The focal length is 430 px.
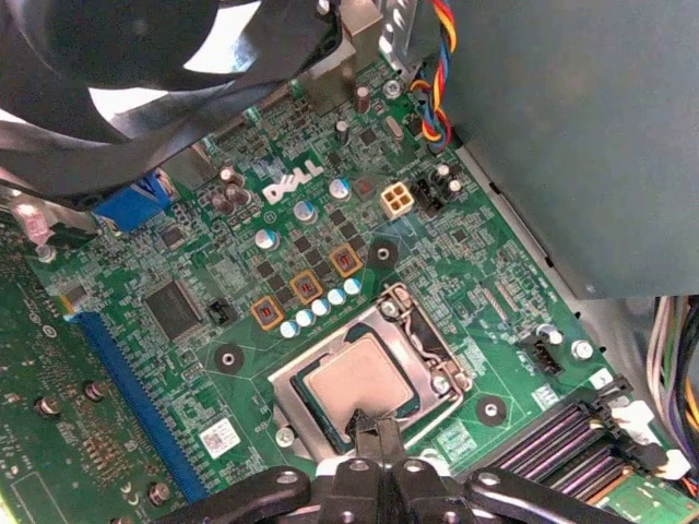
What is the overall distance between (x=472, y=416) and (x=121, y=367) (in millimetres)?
141

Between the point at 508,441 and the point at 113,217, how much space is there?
0.178 meters

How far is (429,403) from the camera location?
170mm

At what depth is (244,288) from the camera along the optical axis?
17.8 cm

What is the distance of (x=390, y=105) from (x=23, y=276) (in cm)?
15.8

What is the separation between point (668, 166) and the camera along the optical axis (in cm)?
10.3

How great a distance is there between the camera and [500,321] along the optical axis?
6.96 inches

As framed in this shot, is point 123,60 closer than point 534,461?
Yes

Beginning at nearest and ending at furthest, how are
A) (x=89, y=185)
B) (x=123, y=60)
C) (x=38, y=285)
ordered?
(x=123, y=60) < (x=89, y=185) < (x=38, y=285)

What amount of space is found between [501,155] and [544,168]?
0.023 meters

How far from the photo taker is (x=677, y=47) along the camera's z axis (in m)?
0.085

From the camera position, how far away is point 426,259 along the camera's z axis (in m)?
0.179

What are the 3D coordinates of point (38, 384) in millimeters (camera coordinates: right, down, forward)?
(-94, 35, 129)

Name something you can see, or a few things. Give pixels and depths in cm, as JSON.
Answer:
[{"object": "fan", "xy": [142, 78], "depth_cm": 9.7}, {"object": "metal-framed socket", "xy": [285, 392], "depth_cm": 17.0}, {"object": "green motherboard", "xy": [163, 370], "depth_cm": 17.5}, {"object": "cpu", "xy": [355, 383], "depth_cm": 16.8}]

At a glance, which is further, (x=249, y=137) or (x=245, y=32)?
(x=249, y=137)

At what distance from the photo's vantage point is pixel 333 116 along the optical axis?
0.611 ft

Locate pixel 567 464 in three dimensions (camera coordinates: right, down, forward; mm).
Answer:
(83, 75, 163)

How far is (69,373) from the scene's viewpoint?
143mm
